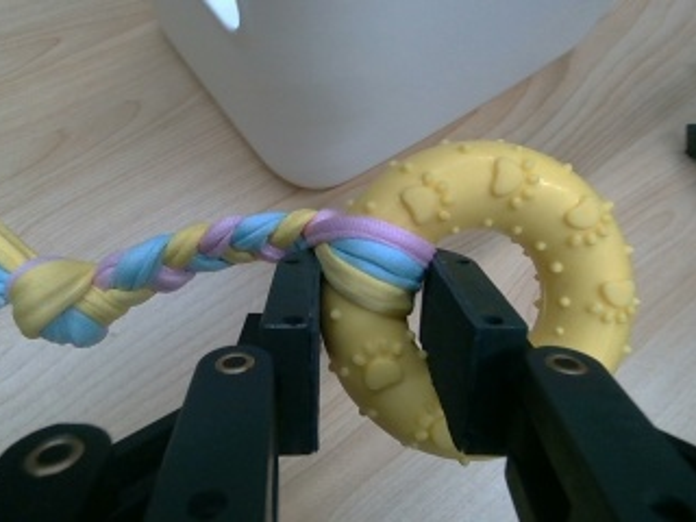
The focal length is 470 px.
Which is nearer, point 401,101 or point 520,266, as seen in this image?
point 401,101

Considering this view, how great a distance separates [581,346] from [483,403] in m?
0.025

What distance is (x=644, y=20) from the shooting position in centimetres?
36.1

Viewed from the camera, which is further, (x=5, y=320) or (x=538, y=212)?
(x=5, y=320)

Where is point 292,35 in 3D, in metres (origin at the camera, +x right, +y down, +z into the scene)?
(-0.018, -0.073, 0.153)

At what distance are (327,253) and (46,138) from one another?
23.2 centimetres

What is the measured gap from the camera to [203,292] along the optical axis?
22.9 centimetres

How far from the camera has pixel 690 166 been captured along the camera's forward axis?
31.6 cm

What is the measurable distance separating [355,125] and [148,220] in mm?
117

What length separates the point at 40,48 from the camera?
10.34 inches

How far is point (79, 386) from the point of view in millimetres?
203

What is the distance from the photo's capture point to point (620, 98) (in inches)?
12.90

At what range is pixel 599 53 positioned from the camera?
1.116 ft

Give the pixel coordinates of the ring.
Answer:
[518,216]

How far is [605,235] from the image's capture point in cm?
8.5

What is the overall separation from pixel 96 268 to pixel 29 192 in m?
0.191

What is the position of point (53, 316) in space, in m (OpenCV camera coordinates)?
(-0.051, 0.010, 0.079)

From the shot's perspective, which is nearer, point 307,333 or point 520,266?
point 307,333
